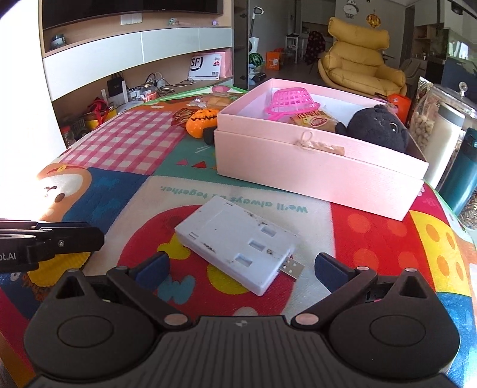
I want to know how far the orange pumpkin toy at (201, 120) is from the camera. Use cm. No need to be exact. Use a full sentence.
The z-distance from the camera to the orange pumpkin toy at (201, 120) is 27 centimetres.
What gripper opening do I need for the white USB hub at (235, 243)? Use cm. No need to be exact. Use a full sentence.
For the white USB hub at (235, 243), the width is 4 centimetres.
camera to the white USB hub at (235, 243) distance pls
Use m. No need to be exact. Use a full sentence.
Along the camera's viewing axis, the white USB hub at (235, 243) is 0.13 metres out.
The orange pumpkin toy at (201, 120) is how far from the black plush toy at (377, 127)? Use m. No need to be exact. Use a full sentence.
The real-world distance between the black plush toy at (377, 127) and the orange pumpkin toy at (201, 120) is approximately 0.21 metres.
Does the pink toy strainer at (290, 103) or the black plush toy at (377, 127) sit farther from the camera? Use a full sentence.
Of the two, the pink toy strainer at (290, 103) and the black plush toy at (377, 127), the farther is the pink toy strainer.
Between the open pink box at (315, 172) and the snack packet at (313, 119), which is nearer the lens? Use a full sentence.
Of the snack packet at (313, 119) and the open pink box at (315, 172), the lower depth value goes to the open pink box.
